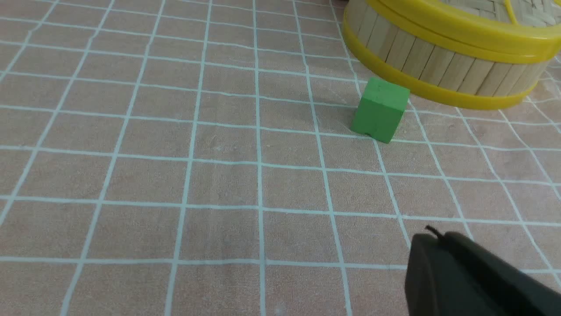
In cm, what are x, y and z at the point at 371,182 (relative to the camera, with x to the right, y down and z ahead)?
(6.6, 1.4, 29.2)

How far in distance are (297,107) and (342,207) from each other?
108mm

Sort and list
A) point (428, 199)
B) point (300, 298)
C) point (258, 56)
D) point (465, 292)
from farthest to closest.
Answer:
point (258, 56) → point (428, 199) → point (300, 298) → point (465, 292)

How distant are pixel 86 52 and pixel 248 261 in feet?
0.793

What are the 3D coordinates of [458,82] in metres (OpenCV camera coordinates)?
(0.159, -0.073, 0.360)

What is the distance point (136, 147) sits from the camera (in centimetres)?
27.6

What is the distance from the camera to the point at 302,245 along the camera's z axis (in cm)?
24.3

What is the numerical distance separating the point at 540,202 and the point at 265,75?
24.6 centimetres

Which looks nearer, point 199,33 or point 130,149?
point 130,149

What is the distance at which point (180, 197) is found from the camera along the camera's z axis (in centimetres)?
25.2

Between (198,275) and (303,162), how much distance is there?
11.6 cm

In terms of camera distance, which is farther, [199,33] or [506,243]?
[199,33]

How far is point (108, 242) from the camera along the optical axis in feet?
0.730

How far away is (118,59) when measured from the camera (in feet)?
1.123

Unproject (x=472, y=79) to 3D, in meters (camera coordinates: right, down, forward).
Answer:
(0.169, -0.074, 0.355)

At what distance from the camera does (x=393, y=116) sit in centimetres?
30.9

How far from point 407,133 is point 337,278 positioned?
16.2 centimetres

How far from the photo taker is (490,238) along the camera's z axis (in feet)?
0.898

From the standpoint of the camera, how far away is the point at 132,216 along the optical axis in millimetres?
237

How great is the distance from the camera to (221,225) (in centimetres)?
24.3

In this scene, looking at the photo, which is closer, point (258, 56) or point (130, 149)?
point (130, 149)

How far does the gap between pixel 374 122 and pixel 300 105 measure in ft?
0.213

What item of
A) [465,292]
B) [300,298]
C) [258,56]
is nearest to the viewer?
[465,292]
